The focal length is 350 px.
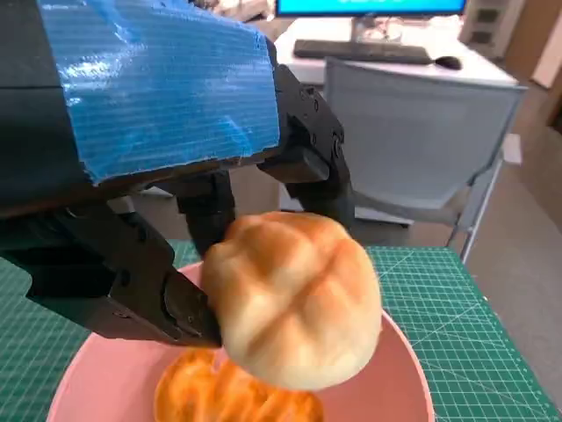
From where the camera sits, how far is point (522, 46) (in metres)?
3.54

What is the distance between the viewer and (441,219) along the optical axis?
3.417ft

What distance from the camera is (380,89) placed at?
32.03 inches

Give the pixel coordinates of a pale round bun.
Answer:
(294, 300)

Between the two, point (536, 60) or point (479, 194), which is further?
point (536, 60)

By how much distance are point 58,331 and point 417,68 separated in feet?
3.49

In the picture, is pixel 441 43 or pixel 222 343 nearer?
pixel 222 343

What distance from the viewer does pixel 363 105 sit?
0.85m

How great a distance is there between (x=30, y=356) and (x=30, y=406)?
0.05 meters

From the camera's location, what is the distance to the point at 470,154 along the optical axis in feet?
2.83

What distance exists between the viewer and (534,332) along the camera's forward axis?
1.18 meters

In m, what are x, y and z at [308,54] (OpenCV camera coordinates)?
(0.087, -0.476, 1.032)

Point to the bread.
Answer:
(234,396)

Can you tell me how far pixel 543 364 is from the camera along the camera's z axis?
1.09m

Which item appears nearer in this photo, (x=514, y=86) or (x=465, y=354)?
(x=465, y=354)

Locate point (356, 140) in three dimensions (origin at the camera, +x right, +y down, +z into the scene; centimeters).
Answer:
(20.3, -19.4, 91.6)

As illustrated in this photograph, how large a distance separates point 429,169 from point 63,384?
36.46 inches

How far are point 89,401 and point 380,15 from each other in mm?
1189

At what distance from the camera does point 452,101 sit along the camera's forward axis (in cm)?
78.4
